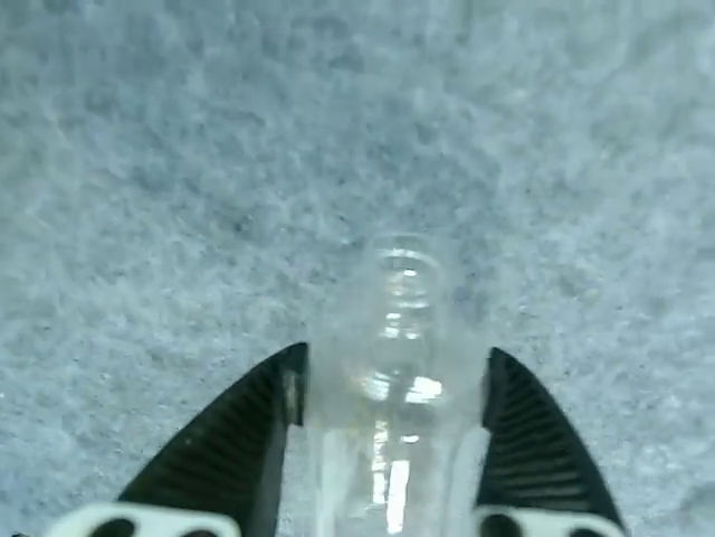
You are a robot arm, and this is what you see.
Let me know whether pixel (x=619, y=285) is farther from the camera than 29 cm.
no
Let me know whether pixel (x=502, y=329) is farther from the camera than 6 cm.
yes
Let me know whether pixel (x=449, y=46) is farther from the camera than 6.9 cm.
yes
